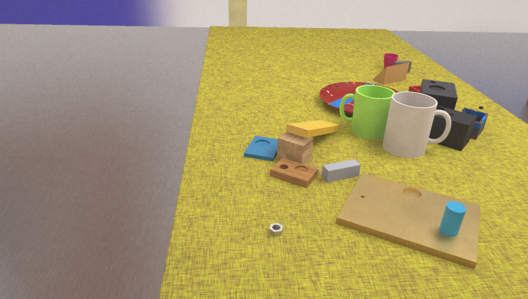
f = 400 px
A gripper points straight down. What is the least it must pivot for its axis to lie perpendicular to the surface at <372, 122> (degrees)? 88 deg
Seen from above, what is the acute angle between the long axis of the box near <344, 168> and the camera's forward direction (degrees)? 67 deg
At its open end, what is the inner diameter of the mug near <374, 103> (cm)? 7.8 centimetres
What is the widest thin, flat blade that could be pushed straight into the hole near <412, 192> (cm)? 3.2 centimetres
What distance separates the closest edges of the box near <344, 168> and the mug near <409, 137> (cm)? 12.1 centimetres
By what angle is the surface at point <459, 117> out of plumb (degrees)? 90 deg
